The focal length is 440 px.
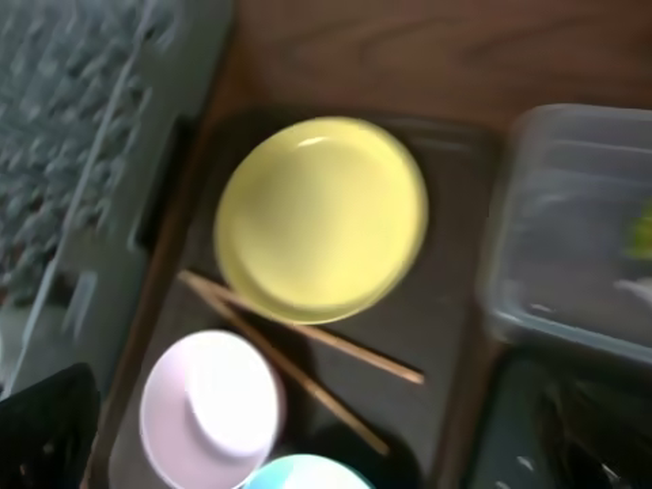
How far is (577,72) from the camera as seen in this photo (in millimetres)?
369

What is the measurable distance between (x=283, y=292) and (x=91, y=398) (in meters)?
0.30

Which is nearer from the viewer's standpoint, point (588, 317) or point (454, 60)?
point (588, 317)

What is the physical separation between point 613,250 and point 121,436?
0.44 m

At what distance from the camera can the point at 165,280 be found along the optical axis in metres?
0.43

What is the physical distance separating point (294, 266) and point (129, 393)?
19.7 centimetres

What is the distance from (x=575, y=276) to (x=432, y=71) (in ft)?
0.72

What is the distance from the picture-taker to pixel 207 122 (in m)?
0.47

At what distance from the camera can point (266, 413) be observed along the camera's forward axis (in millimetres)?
363

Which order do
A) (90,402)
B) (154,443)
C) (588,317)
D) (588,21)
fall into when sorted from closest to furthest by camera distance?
(90,402) → (588,317) → (154,443) → (588,21)

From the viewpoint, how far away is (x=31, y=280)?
1.536 ft

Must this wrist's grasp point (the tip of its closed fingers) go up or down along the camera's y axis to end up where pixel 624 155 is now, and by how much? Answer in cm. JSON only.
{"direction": "up", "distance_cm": 9.0}

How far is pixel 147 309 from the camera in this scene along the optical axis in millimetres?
423

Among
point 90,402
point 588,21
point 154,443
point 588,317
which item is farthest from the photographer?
point 588,21

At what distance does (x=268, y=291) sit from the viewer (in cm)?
39.3

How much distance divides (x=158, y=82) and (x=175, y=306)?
0.22m

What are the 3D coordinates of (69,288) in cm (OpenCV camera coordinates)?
(-22.2, 3.8, 37.3)

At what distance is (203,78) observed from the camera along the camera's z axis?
1.572ft

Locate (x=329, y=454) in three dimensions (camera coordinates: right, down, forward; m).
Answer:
(0.002, 0.164, 0.344)

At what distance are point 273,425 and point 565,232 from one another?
10.11 inches

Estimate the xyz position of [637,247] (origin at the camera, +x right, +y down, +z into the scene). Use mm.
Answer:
(212, 2, 305)

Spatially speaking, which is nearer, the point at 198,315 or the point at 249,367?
the point at 249,367

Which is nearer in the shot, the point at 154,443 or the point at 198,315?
the point at 154,443

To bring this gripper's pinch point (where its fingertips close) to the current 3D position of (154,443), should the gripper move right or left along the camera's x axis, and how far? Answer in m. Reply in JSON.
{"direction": "left", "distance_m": 0.133}

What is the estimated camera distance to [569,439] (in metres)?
0.09

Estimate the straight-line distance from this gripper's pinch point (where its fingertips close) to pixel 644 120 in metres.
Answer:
0.26

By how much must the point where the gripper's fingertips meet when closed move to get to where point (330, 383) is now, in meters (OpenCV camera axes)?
(0.007, 0.078, 0.263)
